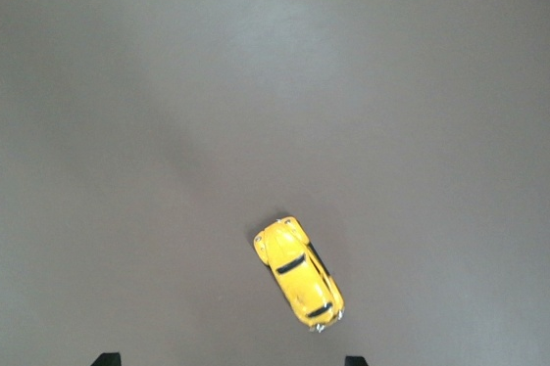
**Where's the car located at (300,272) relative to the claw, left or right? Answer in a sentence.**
The answer is right.

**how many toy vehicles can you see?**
just one

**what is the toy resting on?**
The toy is on a smooth grey surface.

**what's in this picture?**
A small yellow toy car on a plain grey surface, with two dark gripper tips showing at the bottom edge.

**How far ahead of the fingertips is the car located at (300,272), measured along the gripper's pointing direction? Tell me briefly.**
Something like 6.4 inches.

